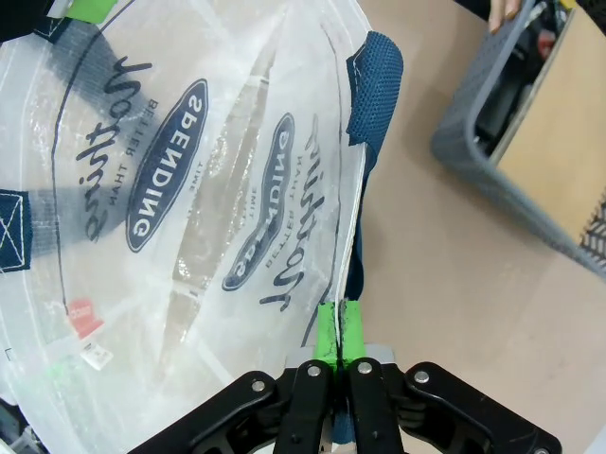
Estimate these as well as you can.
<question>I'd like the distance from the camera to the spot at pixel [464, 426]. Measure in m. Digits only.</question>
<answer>0.074</answer>
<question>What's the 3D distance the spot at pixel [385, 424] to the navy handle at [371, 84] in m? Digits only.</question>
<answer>0.108</answer>
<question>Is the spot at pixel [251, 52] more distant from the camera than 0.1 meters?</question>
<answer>yes</answer>
